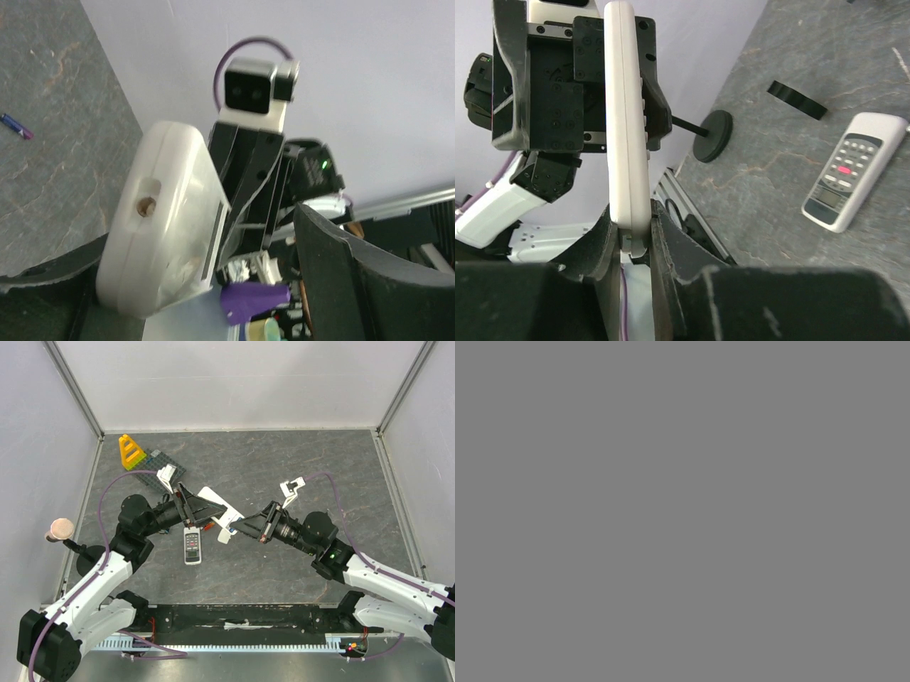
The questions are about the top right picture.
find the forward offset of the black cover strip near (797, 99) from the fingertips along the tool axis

23.0 centimetres

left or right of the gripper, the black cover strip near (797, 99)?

Right

